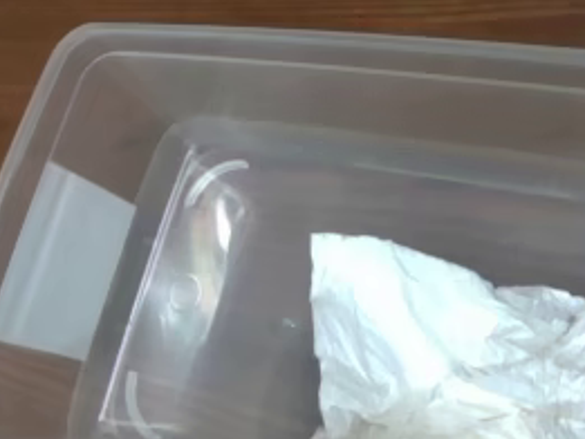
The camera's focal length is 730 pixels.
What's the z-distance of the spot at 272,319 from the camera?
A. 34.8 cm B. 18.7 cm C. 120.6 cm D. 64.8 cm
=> A
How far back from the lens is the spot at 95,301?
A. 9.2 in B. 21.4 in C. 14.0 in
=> C
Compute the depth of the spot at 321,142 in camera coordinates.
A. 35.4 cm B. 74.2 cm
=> A
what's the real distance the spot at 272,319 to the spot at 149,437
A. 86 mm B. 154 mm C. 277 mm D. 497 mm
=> A
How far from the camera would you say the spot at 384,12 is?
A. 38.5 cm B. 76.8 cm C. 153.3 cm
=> A
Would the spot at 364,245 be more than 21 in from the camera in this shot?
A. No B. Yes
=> A
